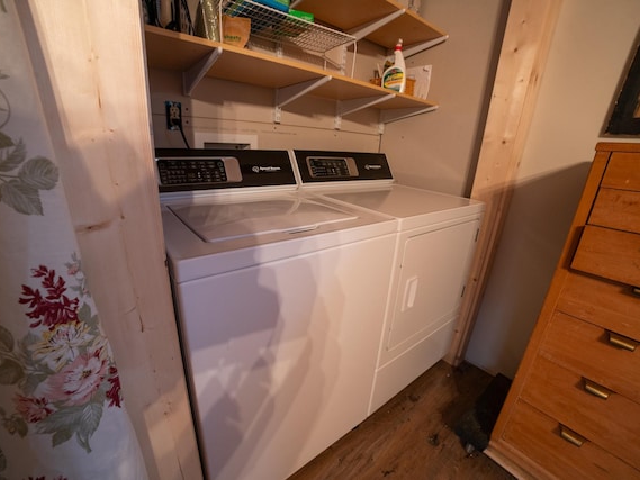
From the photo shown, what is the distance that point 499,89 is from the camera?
140 centimetres

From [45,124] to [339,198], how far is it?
104 centimetres

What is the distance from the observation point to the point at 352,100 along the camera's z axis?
1.74m

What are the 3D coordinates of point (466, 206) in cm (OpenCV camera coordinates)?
(73, -17, 135)

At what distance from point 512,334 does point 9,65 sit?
2179 millimetres

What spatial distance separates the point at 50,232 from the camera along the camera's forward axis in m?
0.38

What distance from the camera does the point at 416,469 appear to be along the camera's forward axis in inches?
49.3

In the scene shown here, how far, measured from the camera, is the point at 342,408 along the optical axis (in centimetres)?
116

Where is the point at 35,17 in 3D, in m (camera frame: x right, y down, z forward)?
(-0.38, -0.30, 0.38)

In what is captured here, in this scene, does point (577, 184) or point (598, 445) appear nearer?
point (598, 445)

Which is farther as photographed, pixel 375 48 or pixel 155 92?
pixel 375 48

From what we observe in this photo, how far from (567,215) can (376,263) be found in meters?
1.15

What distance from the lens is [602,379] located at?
0.95 m

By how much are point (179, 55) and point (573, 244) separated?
1611 mm

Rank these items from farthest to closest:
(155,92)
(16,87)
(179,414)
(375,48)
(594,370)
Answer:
(375,48)
(155,92)
(594,370)
(179,414)
(16,87)

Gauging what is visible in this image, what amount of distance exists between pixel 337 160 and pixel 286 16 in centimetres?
69

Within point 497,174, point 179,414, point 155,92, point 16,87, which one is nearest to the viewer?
point 16,87

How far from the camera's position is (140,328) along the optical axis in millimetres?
607

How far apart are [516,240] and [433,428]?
1.15m

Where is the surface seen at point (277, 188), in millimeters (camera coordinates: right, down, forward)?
(-198, -242, 1287)

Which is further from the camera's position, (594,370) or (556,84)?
(556,84)

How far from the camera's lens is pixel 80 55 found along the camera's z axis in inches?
16.8

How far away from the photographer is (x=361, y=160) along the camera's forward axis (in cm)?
171
